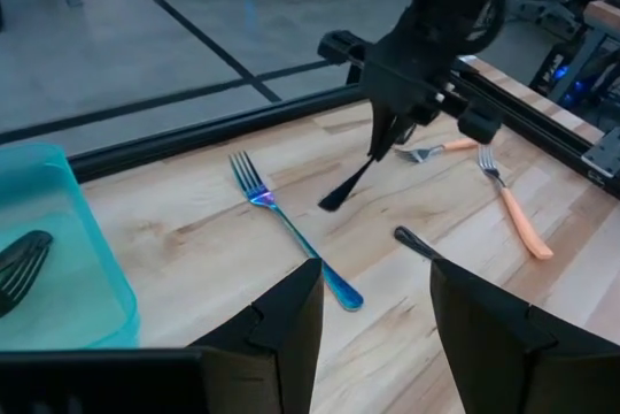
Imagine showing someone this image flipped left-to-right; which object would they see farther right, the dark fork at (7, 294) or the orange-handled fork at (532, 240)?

the dark fork

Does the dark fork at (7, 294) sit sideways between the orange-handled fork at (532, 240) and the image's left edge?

yes

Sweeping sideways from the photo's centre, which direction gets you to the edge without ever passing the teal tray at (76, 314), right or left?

right

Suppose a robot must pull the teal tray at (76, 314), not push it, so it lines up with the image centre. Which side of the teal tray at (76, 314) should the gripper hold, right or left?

right

